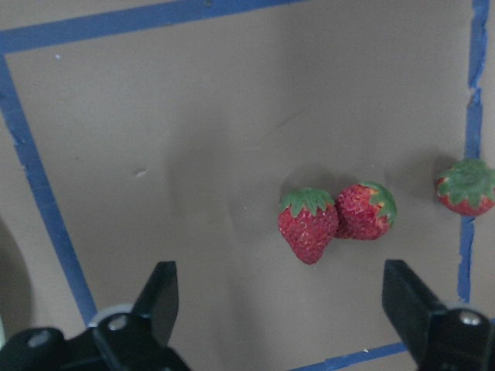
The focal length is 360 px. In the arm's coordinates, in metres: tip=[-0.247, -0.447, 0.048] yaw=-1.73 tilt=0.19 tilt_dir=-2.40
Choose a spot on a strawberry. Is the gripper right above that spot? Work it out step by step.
Strawberry: at (308, 218)
Where the gripper would land: (261, 222)
Error right in the image ≈ 0.020 m
Error up in the image ≈ 0.013 m
Image right, in the arm's axes = (cos(yaw), sin(yaw)) = (cos(-1.73), sin(-1.73)) = (-0.159, -0.987)
Image up, in the arm's axes = (-sin(yaw), cos(yaw)) = (0.987, -0.159)
Move = error right × image right + error up × image up = 0.020 × (-0.159, -0.987) + 0.013 × (0.987, -0.159) = (0.010, -0.022) m
Target = tip + move = (-0.247, -0.447) + (0.010, -0.022) = (-0.237, -0.469) m
Length of the move = √(0.010² + (-0.022)²) = 0.024 m
Lined up (within 0.02 m)? 0.024 ≥ 0.02, so no
